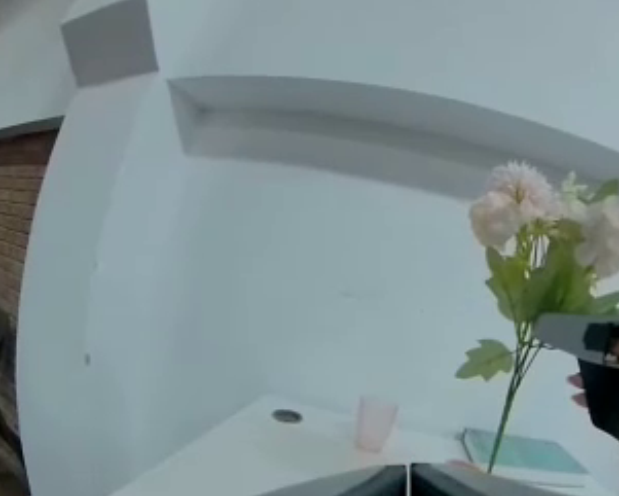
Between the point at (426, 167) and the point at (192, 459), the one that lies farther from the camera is the point at (426, 167).
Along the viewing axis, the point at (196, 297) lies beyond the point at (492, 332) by 248 mm.
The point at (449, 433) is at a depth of 584 mm.
